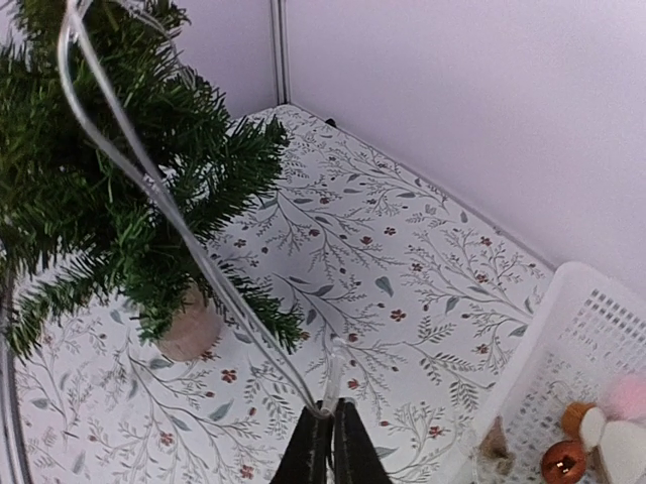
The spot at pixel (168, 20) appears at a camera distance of 181 mm.
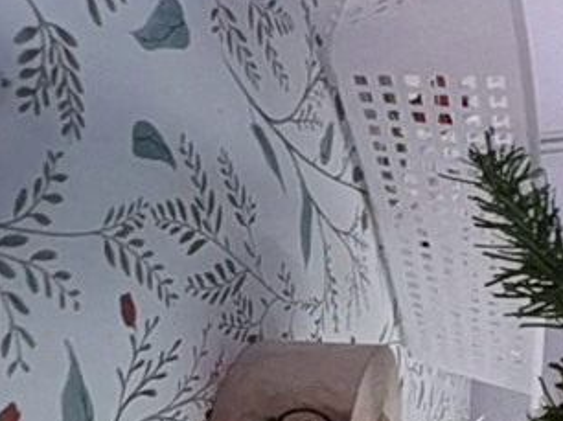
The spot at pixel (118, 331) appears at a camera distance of 163 mm.
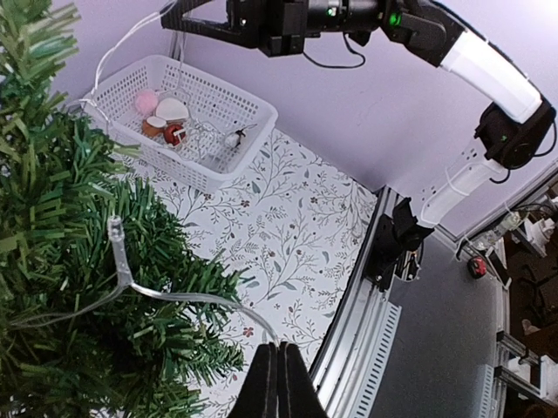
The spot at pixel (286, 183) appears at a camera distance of 661 mm.
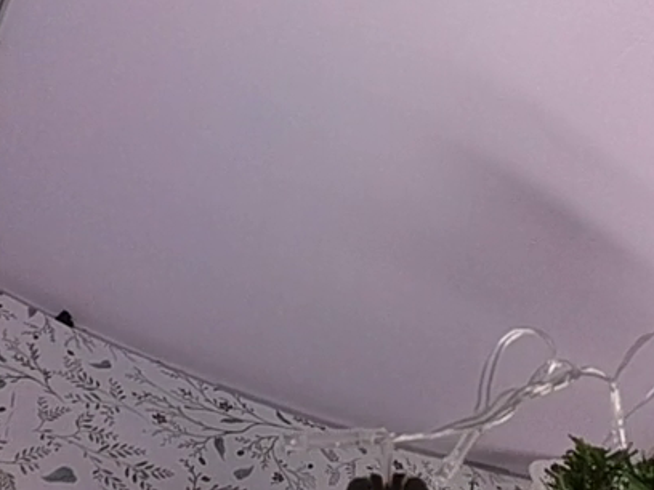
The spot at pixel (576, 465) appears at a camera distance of 206 mm.
